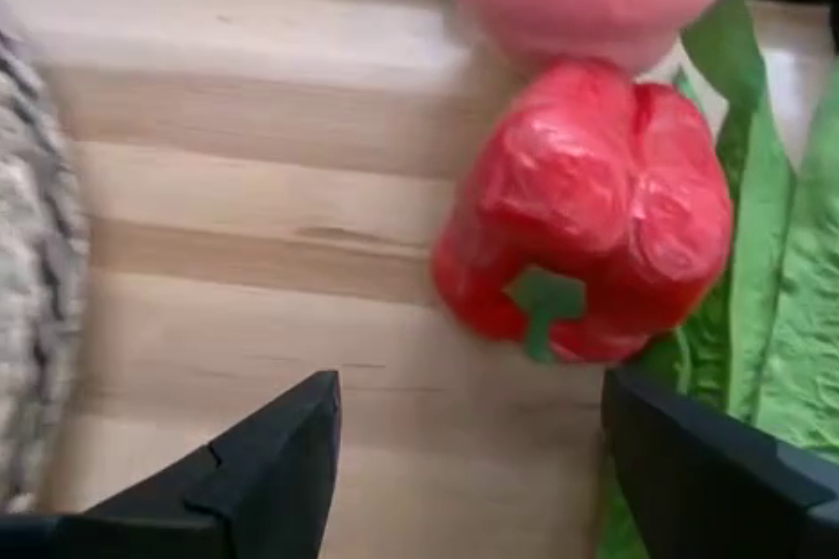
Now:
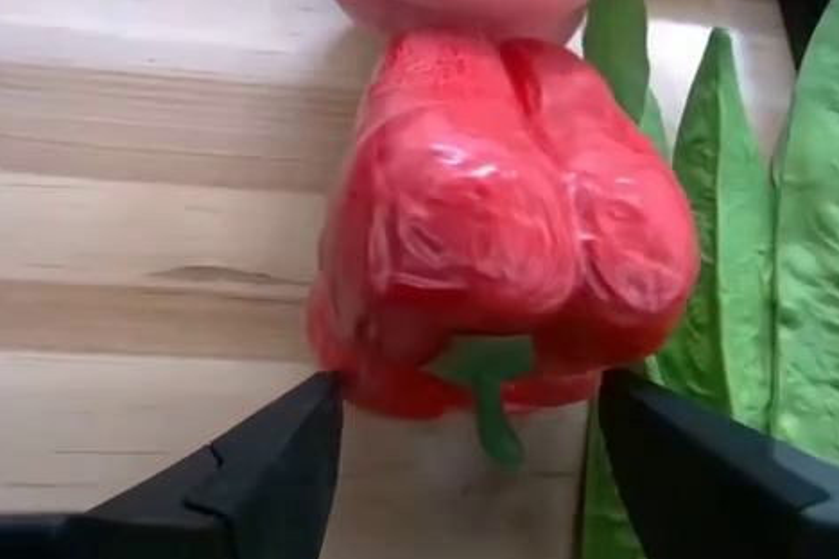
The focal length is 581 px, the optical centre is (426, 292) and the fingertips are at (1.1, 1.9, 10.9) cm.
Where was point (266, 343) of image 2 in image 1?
[375, 286]
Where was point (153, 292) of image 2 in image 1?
[296, 245]
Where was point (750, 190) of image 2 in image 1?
[772, 186]
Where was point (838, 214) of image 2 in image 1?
out of view
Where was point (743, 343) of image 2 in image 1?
[748, 303]
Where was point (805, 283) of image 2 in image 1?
[807, 259]
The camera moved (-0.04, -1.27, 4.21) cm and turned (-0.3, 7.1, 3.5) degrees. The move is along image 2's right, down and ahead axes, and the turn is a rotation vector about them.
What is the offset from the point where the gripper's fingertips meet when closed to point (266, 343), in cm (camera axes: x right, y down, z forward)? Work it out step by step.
In image 1: (375, 286)
Lens distortion: small
With the camera's turn undone = (375, 286) rotated by (0.3, -7.1, -3.5) degrees = (301, 288)
Disparity in y = 288 - 343 = -55 px
Pixels from centre = 288 - 292 = -4 px
Depth = (focal length × move down - pixels from centre × move ahead) / disparity = (581 × (-1.27) - (-4) × 4.21) / (-55) = (-737.87 - (-16.84)) / (-55) = -721.03 / (-55) = 13.1 cm
Right of the camera = (x - centre x) × depth / focal length = (266 - 426) × 13.1 / 581 = -3.6 cm
Down from the camera = (y - centre y) × depth / focal length = (343 - 292) × 13.1 / 581 = 1.1 cm
Offset = (right, down, depth) - fingertips = (-3.6, 1.1, 13.1) - (1.1, 1.9, 10.9) = (-4.7, -0.8, 2.2) cm
Between the fingers? no
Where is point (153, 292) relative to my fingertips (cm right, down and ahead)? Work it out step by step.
In image 1: (296, 245)
Lens distortion: small
With the camera's turn undone = (296, 245) rotated by (0.3, -7.1, -3.5) degrees = (215, 251)
Disparity in x = 215 - 153 = 62 px
Pixels from centre = 215 - 426 = -211 px
Depth = (focal length × move right - pixels from centre × move ahead) / disparity = (581 × (-0.04) - (-211) × 4.21) / 62 = (-23.24 - (-888.31)) / 62 = 865.07 / 62 = 14.0 cm
Right of the camera = (x - centre x) × depth / focal length = (153 - 426) × 14.0 / 581 = -6.6 cm
Down from the camera = (y - centre y) × depth / focal length = (292 - 292) × 14.0 / 581 = 0.0 cm
Offset = (right, down, depth) - fingertips = (-6.6, 0.0, 14.0) - (1.1, 1.9, 10.9) = (-7.7, -1.9, 3.1) cm
Between the fingers? no
